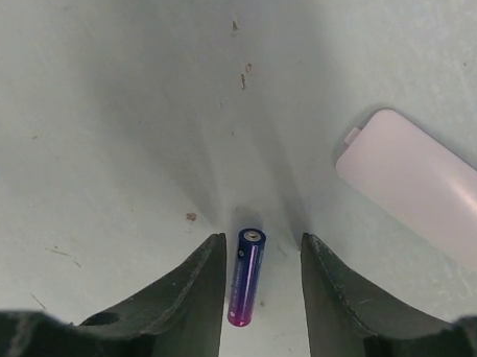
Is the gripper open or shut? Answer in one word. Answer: Open
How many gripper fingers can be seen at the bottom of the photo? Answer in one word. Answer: Two
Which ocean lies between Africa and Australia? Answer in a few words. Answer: The Indian Ocean
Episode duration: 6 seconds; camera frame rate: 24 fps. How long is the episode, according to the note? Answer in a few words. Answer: 6 seconds
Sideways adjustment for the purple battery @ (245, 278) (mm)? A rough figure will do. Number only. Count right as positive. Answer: -7
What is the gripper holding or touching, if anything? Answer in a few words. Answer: Nothing is clearly held
